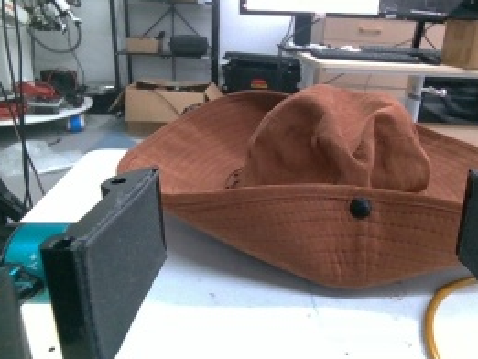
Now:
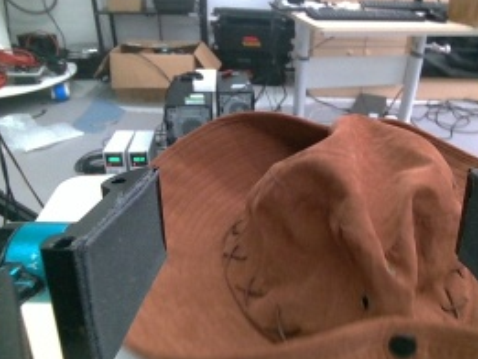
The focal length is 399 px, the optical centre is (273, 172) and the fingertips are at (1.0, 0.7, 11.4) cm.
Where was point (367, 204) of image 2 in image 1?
[339, 123]
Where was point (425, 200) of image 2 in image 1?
[385, 125]
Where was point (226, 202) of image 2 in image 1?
[230, 160]
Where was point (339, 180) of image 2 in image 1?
[318, 106]
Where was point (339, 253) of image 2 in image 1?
[318, 161]
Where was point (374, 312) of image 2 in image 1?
[339, 183]
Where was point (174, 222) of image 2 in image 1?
[185, 167]
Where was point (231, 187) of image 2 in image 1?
[235, 151]
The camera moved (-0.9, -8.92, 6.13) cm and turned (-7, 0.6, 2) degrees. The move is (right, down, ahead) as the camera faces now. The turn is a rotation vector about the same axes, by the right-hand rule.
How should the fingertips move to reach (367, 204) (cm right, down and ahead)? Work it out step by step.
Same point in image 1: (339, 123)
Lens distortion: small
Corrected for the turn = (339, 123) rotated by (7, -0.6, -2) degrees = (334, 70)
Shift in y = 70 - 204 = -134 px
Pixels from centre = 70 - 172 = -102 px
Depth = (focal length * move down - pixels from centre * move ahead) / shift = (399 * (-8.92) - (-102) * 6.13) / (-134) = (-3559.08 - (-625.26)) / (-134) = -2933.82 / (-134) = 21.9 cm
Right of the camera = (x - centre x) * depth / focal length = (367 - 273) * 21.9 / 399 = 5.2 cm
Down from the camera = (y - centre y) * depth / focal length = (204 - 172) * 21.9 / 399 = 1.8 cm
Offset = (right, down, depth) - fingertips = (5.2, 1.8, 21.9) - (1.0, 0.7, 11.4) = (4.2, 1.1, 10.5) cm
Between the fingers? no
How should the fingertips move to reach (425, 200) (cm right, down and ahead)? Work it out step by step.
Same point in image 1: (385, 125)
Lens distortion: small
Corrected for the turn = (385, 125) rotated by (7, -0.6, -2) degrees = (380, 71)
Shift in y = 71 - 200 = -129 px
Pixels from centre = 71 - 172 = -101 px
Depth = (focal length * move down - pixels from centre * move ahead) / shift = (399 * (-8.92) - (-101) * 6.13) / (-129) = (-3559.08 - (-619.13)) / (-129) = -2939.95 / (-129) = 22.8 cm
Right of the camera = (x - centre x) * depth / focal length = (425 - 273) * 22.8 / 399 = 8.7 cm
Down from the camera = (y - centre y) * depth / focal length = (200 - 172) * 22.8 / 399 = 1.6 cm
Offset = (right, down, depth) - fingertips = (8.7, 1.6, 22.8) - (1.0, 0.7, 11.4) = (7.7, 0.9, 11.4) cm
Between the fingers? no
